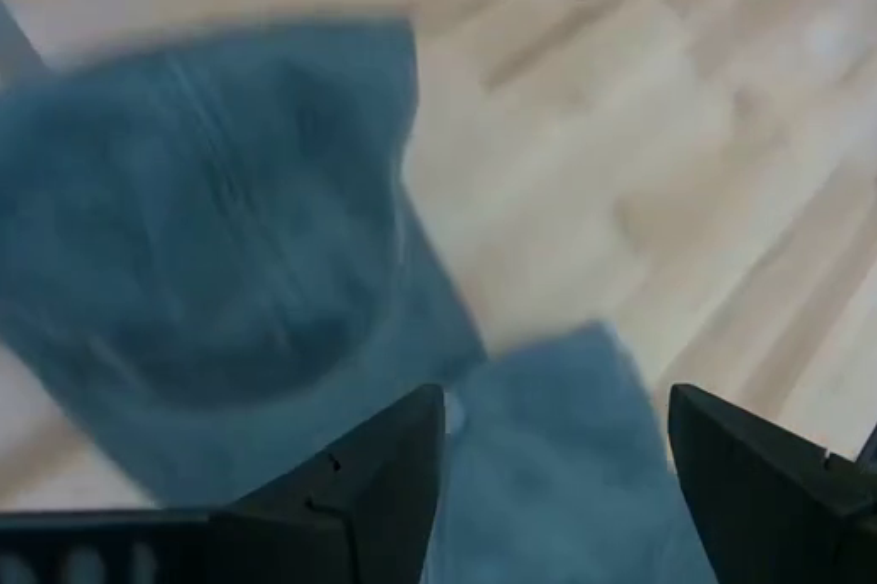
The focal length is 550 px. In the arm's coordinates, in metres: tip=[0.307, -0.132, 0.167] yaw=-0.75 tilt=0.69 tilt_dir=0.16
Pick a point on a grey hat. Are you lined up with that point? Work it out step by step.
Grey hat: at (163, 336)
Where the gripper would land, going straight down: (370, 409)
Gap right in the image ≈ -0.081 m
Gap up in the image ≈ 0.024 m
Image right, in the arm's axes = (cos(yaw), sin(yaw)) = (cos(-0.75), sin(-0.75)) = (0.732, -0.682)
Image up, in the arm's axes = (-sin(yaw), cos(yaw)) = (0.682, 0.732)
Move = gap right * image right + gap up * image up = -0.081 * (0.732, -0.682) + 0.024 * (0.682, 0.732) = (-0.043, 0.073) m
Target = tip + move = (0.307, -0.132) + (-0.043, 0.073) = (0.264, -0.059) m
Distance to move = sqrt((-0.043)^2 + 0.073^2) = 0.085 m
Lined up (within 0.02 m)? 0.085 >= 0.02, so no
